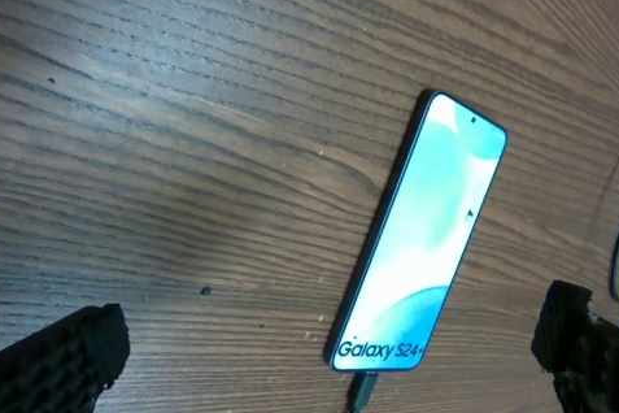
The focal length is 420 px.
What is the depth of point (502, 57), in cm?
24.6
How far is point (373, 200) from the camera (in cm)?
21.6
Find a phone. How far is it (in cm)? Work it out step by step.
Position in the image: (450, 152)
Opposite edges: (366, 370), (468, 107)
Size in the image = √((468 - 366)² + (370 - 107)²) = 282 px
True size ≈ 15.6 cm
Distance = focal length × true size / size in the image = 420 × 15.6 / 282 = 23.2 cm
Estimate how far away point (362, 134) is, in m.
0.20
